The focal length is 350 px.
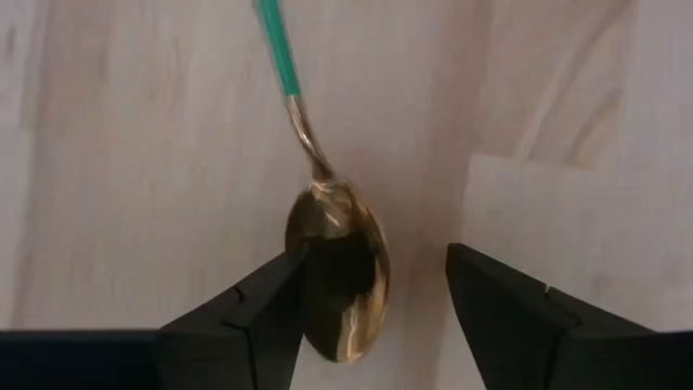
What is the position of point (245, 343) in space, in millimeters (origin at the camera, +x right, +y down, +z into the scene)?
(-17, 24, 57)

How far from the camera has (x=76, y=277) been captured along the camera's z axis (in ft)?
0.37

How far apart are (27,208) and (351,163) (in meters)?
0.10

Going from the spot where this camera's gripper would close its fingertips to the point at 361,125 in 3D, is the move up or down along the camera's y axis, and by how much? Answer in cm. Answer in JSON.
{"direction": "up", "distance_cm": 4.3}

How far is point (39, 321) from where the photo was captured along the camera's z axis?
0.11 m

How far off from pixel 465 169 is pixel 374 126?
33 mm

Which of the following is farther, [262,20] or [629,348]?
[262,20]

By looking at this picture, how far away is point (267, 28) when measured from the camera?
0.366ft

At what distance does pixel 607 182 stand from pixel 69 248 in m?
0.18

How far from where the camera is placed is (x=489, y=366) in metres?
0.08

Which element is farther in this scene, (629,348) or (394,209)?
(394,209)

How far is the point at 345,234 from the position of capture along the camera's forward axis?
102 mm

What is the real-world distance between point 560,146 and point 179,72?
0.416ft

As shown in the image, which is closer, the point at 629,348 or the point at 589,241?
the point at 629,348

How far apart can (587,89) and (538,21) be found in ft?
0.09

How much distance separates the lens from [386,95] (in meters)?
0.11

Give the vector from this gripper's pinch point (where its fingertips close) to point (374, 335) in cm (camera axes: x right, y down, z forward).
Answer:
(-0.3, 2.3, -0.3)

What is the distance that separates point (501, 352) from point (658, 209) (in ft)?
0.29

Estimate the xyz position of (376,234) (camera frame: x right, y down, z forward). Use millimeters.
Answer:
(8, 11, 105)

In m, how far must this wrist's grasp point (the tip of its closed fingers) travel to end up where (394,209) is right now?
0.02

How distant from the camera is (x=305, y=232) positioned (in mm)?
104

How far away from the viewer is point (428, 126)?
11.4 cm

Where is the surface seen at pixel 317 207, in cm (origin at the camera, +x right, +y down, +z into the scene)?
(-0.9, 0.3, 10.5)

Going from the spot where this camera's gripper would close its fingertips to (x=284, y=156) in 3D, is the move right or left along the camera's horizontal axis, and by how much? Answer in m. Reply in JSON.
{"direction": "left", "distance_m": 0.031}

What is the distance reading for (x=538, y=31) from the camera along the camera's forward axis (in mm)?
115
